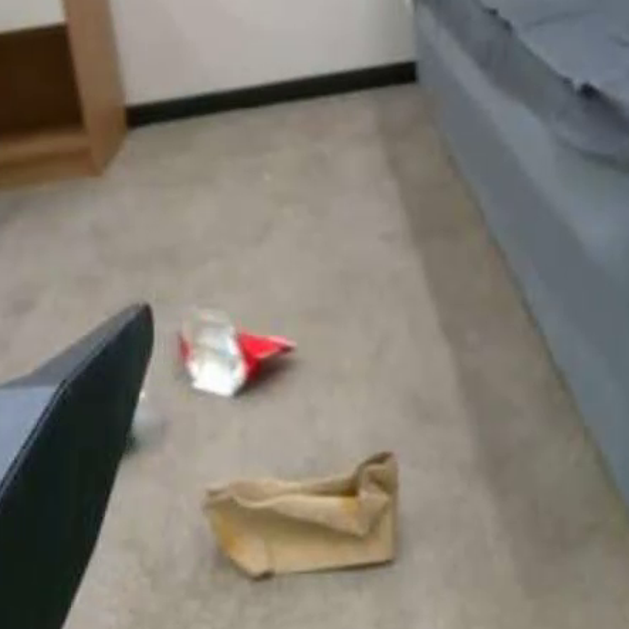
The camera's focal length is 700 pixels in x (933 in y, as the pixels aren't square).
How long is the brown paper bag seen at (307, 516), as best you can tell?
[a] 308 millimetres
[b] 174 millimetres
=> [b]
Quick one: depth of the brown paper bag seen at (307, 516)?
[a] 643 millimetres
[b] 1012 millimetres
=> [a]
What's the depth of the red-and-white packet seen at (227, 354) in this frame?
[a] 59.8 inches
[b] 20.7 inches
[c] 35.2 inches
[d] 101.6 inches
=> [c]
